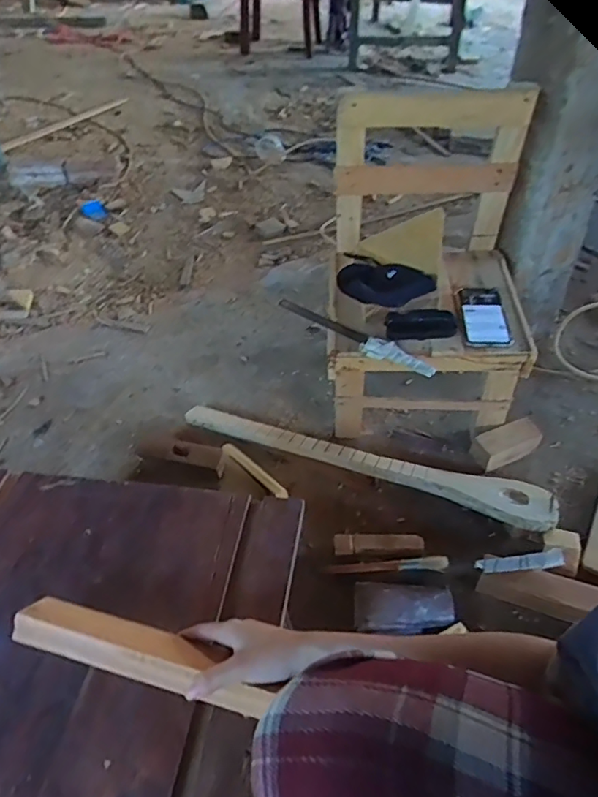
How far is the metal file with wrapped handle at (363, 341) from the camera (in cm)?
88.9
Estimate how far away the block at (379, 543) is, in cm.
84.3
